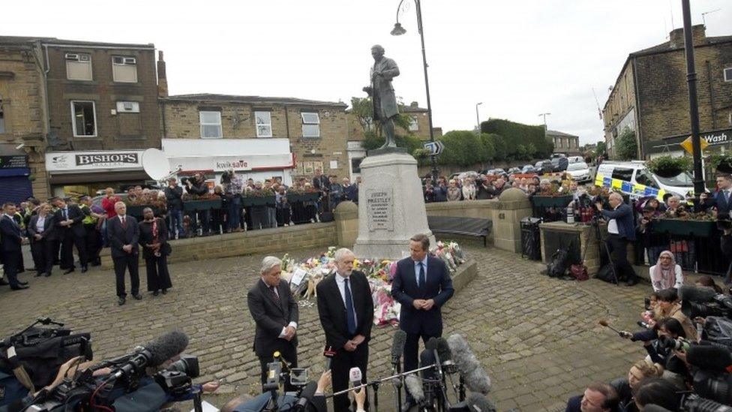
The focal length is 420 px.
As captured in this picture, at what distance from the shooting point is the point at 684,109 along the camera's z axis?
28109 millimetres

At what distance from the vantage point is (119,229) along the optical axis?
812cm

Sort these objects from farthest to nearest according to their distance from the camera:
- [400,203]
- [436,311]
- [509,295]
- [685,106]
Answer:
[685,106] > [400,203] > [509,295] > [436,311]

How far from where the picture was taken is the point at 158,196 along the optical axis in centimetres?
1170

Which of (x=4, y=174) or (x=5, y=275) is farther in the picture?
(x=4, y=174)

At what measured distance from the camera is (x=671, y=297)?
4.39 metres

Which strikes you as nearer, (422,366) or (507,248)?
(422,366)

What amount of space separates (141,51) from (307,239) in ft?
63.0

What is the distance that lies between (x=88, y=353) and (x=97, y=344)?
3.53 m

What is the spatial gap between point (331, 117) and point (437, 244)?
74.2 feet

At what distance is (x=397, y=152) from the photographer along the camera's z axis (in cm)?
977

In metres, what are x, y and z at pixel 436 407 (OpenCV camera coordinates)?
(0.61, 1.74, 3.66)

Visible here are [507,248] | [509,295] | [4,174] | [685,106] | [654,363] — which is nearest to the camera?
[654,363]

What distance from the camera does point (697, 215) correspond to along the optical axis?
7535mm

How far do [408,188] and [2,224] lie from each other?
30.2ft

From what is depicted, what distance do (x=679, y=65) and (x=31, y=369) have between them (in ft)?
117

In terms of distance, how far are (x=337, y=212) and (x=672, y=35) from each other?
30217mm

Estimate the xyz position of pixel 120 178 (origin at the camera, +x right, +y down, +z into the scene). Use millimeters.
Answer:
(-13976, -1536, 24109)

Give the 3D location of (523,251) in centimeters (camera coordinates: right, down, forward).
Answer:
(410, 119, 1106)

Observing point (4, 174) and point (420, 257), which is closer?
point (420, 257)

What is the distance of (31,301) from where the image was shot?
8.66 m

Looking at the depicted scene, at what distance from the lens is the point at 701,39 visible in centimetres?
2828

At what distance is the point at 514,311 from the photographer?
6.99 m
